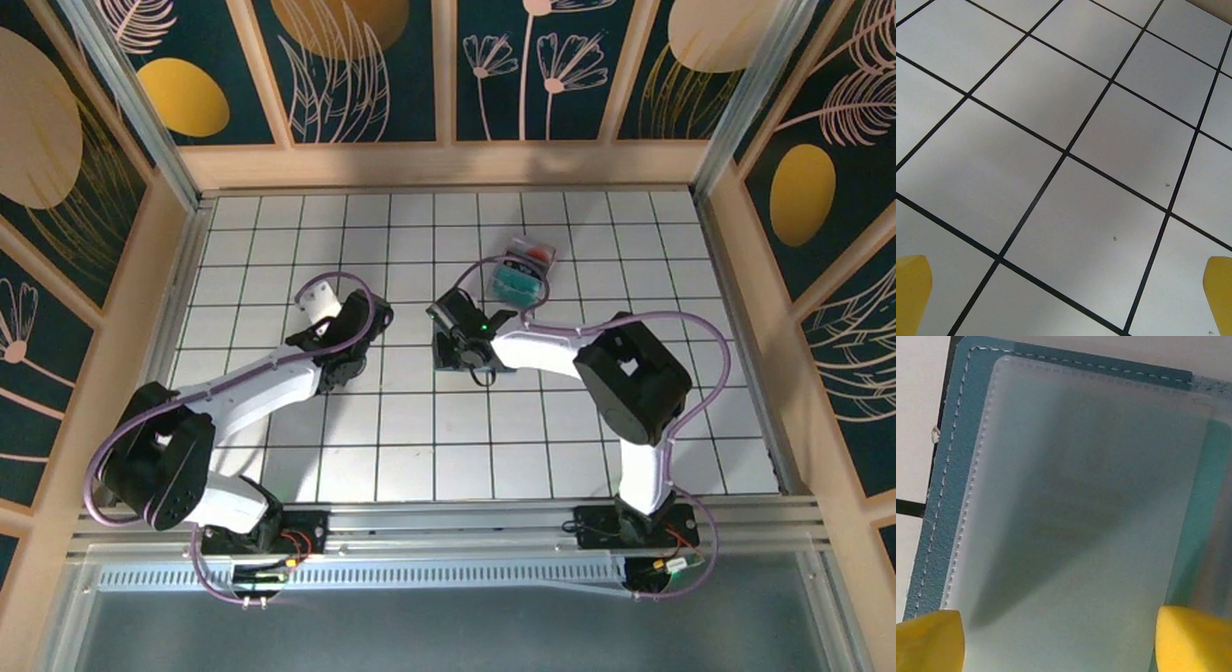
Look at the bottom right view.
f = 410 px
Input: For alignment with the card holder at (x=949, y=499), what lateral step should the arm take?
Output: Should be 1.1 in to the left.
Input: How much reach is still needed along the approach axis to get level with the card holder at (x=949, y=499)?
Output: Something like 1.0 in.
